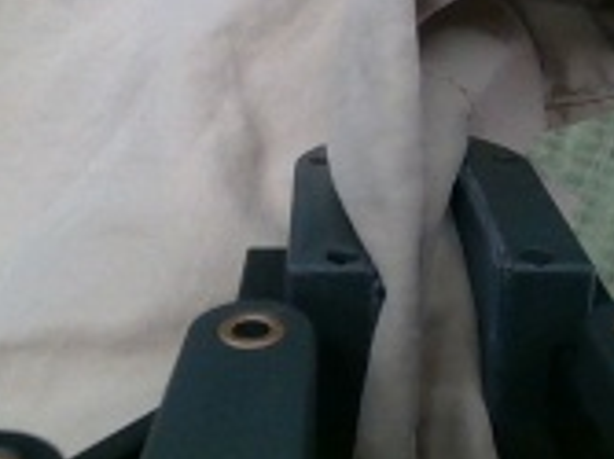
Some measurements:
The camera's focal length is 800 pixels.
Nearer to camera: the spot at pixel (321,233), or the spot at pixel (251,167)? Format: JSON
Answer: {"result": "spot at pixel (321,233)"}
Estimate how far from the lens the garment @ (101,100) is. Measure in mm. Format: JSON
Answer: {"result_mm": 149}
Report the depth value at the spot at pixel (45,258). Measure in mm. Format: JSON
Answer: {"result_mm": 124}
I wonder if the spot at pixel (79,152) is further away from the camera than the spot at pixel (406,137). Format: JSON
Answer: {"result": true}
i need the depth for the spot at pixel (457,45)
Measure in mm. Format: JSON
Answer: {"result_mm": 108}
Between the garment @ (101,100) and the spot at pixel (321,233), what's the distance? Measure in mm. Format: JSON
Answer: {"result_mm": 80}
